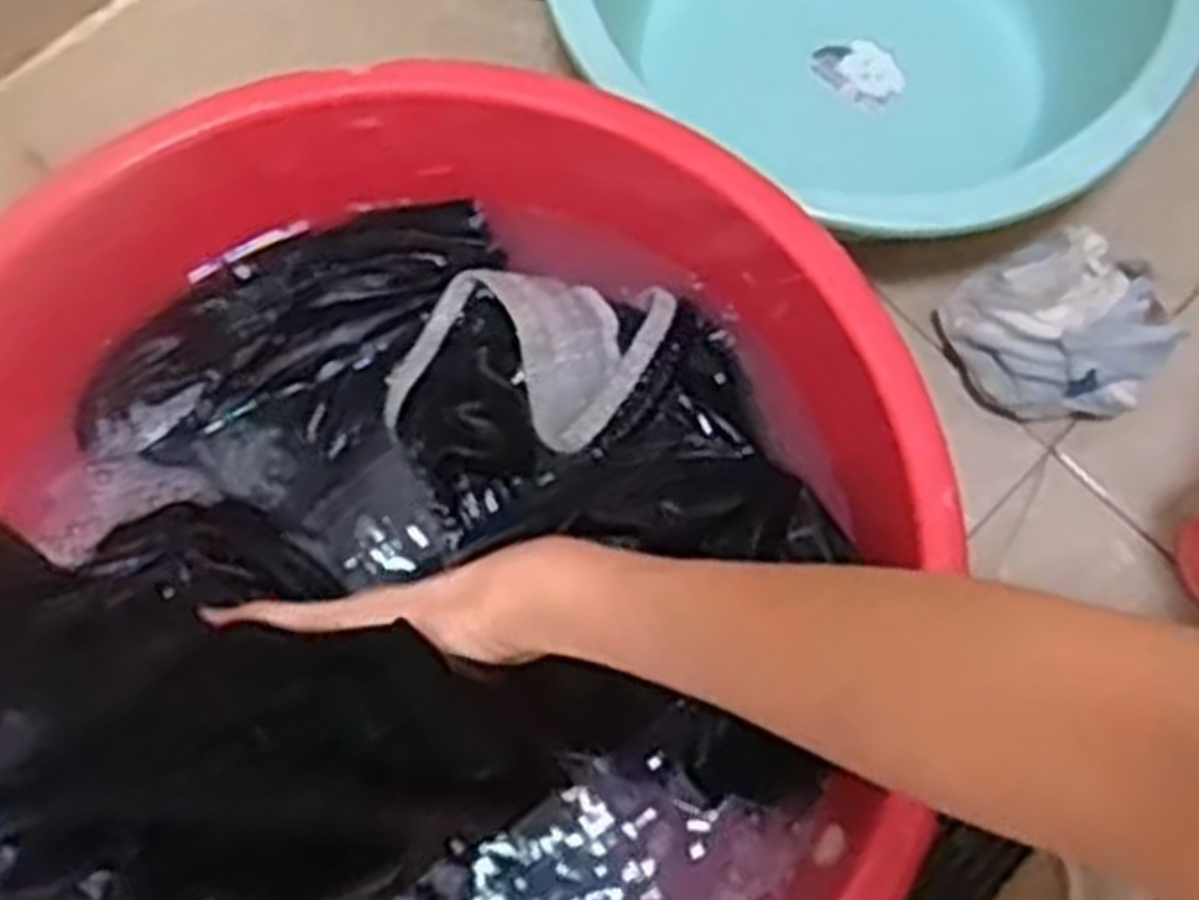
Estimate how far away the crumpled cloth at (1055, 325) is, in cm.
80.7
